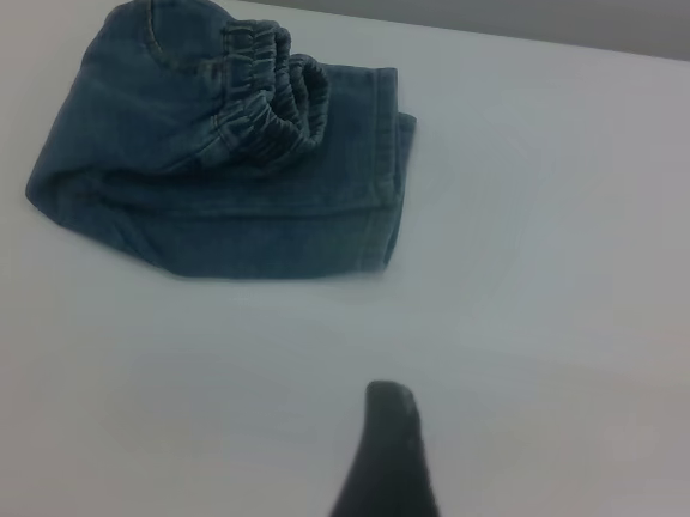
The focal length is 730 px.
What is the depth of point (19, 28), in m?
0.757
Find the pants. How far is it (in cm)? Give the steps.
Position in the image: (224, 206)
Edges: (72, 87), (401, 217)
Apparent size = √((401 − 72)² + (217 − 87)²) = 354 px
True size ≈ 29.6 cm
Depth = focal length × true size ÷ apparent size = 730 × 29.6 ÷ 354 = 61.0 cm
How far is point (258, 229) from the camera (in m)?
0.578
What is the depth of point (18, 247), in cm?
57.8
